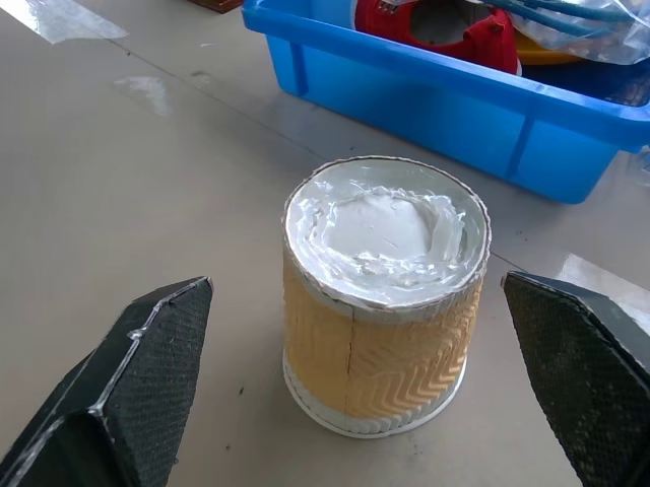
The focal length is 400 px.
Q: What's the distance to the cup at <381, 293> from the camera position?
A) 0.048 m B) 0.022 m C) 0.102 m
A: C)
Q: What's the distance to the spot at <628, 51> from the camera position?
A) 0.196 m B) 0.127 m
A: A)
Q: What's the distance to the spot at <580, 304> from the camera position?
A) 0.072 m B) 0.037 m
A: A)
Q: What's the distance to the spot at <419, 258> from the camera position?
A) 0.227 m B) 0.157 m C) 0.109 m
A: C)
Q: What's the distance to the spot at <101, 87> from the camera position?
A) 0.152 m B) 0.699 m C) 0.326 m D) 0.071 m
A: C)
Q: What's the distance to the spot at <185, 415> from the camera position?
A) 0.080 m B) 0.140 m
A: A)
